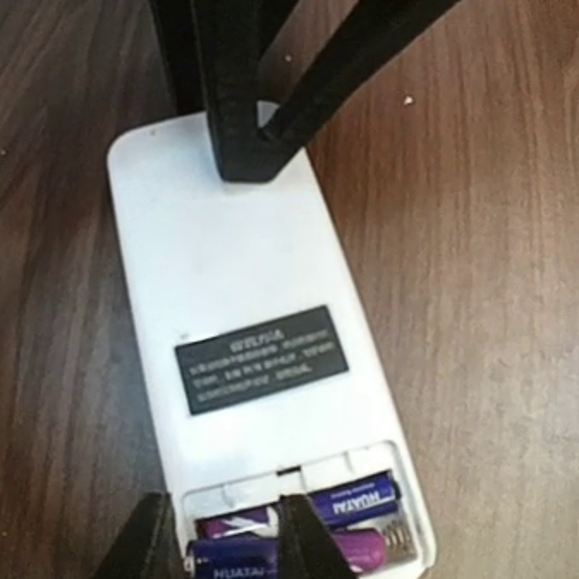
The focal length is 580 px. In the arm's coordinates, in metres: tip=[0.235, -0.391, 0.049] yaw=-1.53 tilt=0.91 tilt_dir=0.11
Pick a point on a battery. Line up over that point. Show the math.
Battery: at (236, 560)
Where the gripper would land: (235, 515)
Gap right in the picture: about 0.001 m
Gap up in the picture: about -0.010 m
Picture right, in the arm's axes = (cos(yaw), sin(yaw)) = (cos(-1.53), sin(-1.53)) = (0.041, -0.999)
Picture up, in the arm's axes = (-sin(yaw), cos(yaw)) = (0.999, 0.041)
Move = gap right * picture right + gap up * picture up = 0.001 * (0.041, -0.999) + (-0.010) * (0.999, 0.041) = (-0.010, -0.001) m
New position = tip + move = (0.235, -0.391) + (-0.010, -0.001) = (0.225, -0.392) m
Distance to move = sqrt((-0.010)^2 + (-0.001)^2) = 0.010 m
Lined up to begin with (within 0.02 m)? 0.010 < 0.02, so yes
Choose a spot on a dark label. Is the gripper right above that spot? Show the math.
Dark label: at (263, 359)
Where the gripper would land: (235, 515)
Gap right in the picture: about 0.006 m
Gap up in the picture: about 0.035 m
Picture right, in the arm's axes = (cos(yaw), sin(yaw)) = (cos(-1.53), sin(-1.53)) = (0.041, -0.999)
Picture up, in the arm's axes = (-sin(yaw), cos(yaw)) = (0.999, 0.041)
Move = gap right * picture right + gap up * picture up = 0.006 * (0.041, -0.999) + 0.035 * (0.999, 0.041) = (0.035, -0.005) m
New position = tip + move = (0.235, -0.391) + (0.035, -0.005) = (0.270, -0.396) m
Distance to move = sqrt(0.035^2 + (-0.005)^2) = 0.035 m
Lined up (within 0.02 m)? 0.035 >= 0.02, so no
